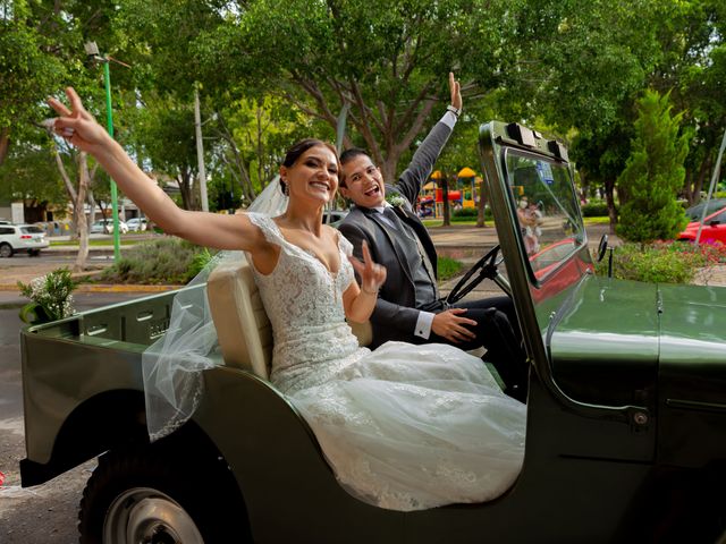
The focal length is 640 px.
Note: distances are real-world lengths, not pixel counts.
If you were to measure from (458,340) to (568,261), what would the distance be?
57 cm

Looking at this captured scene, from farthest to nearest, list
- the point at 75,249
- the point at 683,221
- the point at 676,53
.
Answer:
the point at 75,249 > the point at 676,53 > the point at 683,221

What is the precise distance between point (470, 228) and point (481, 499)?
105 feet

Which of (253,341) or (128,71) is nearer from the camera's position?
(253,341)

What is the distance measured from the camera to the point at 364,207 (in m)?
3.29

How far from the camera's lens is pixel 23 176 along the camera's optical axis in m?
49.0

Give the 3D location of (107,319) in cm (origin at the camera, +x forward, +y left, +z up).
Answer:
(291, 116, -21)

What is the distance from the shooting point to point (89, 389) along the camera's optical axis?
2326mm

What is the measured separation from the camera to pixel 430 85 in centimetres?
1412

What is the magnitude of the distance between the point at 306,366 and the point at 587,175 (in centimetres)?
2337

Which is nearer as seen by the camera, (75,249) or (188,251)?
(188,251)

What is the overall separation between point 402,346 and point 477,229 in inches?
1175

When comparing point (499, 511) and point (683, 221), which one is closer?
point (499, 511)

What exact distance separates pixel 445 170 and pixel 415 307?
1251 inches

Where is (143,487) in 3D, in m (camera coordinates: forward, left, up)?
(2.27, 0.77, -0.76)

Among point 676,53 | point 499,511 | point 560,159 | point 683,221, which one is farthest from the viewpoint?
point 676,53

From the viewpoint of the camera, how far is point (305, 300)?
239 cm

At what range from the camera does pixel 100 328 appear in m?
2.86

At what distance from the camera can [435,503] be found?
1882 millimetres

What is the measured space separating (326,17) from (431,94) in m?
3.96

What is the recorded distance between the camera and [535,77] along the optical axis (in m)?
13.6

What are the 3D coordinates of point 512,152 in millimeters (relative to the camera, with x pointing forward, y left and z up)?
(2072, -480, 385)

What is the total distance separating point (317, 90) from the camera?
1438 centimetres
